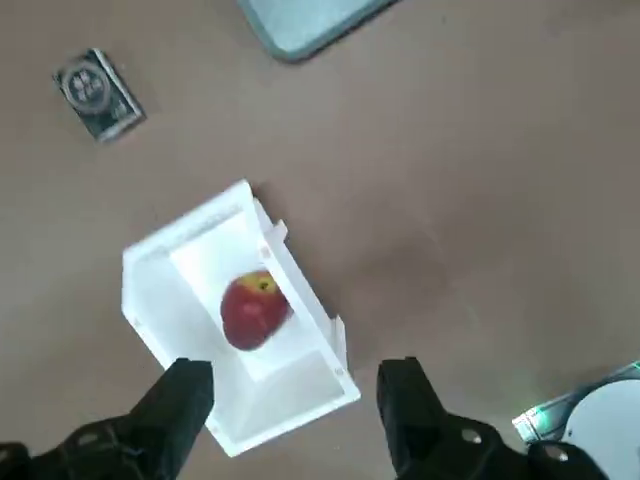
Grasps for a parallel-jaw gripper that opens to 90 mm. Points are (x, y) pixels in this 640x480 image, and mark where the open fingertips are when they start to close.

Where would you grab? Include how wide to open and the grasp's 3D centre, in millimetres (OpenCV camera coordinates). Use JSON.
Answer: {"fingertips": [[73, 116], [137, 77]], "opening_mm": 85, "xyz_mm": [-233, -157, 410]}

